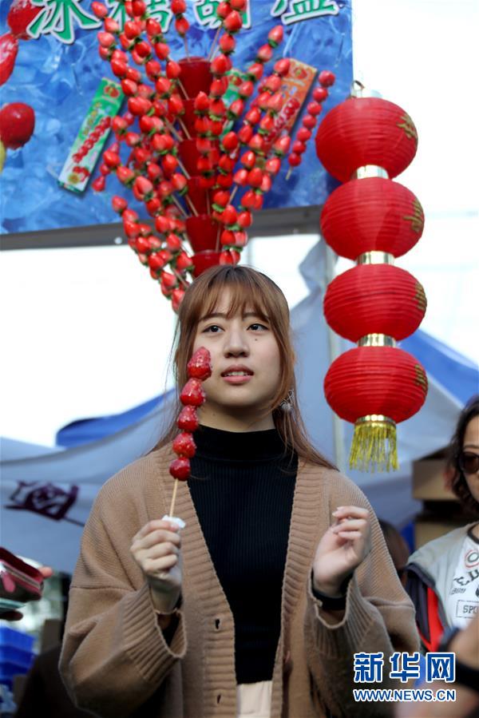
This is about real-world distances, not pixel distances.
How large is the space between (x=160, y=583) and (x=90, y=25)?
302 centimetres

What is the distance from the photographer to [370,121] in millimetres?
3455

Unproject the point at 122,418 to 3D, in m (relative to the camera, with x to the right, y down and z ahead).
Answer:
(-0.61, 0.31, 5.16)

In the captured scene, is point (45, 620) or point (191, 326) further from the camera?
point (45, 620)

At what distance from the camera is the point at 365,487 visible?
484 cm

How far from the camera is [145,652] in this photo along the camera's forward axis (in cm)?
166

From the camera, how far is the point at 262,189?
3611mm

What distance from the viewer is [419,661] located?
5.99 feet

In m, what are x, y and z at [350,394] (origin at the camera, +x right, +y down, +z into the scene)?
(0.36, 0.12, 3.24)

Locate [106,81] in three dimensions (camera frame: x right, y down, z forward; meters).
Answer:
(-0.54, -1.13, 4.04)

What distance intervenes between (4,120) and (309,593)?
291 centimetres

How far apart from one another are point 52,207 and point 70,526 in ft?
4.81

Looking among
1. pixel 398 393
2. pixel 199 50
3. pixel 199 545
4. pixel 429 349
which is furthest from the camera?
pixel 429 349

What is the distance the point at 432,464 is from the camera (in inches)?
177

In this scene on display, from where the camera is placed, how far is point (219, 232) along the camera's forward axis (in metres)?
3.62

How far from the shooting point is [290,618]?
5.95ft

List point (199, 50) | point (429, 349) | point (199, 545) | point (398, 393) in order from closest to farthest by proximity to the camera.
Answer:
point (199, 545), point (398, 393), point (199, 50), point (429, 349)

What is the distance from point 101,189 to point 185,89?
0.58 m

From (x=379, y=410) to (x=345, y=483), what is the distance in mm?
1232

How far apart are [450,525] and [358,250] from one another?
1.51 metres

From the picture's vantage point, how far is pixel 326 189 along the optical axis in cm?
387

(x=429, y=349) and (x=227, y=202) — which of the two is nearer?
(x=227, y=202)

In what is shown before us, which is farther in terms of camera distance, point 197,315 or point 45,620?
point 45,620
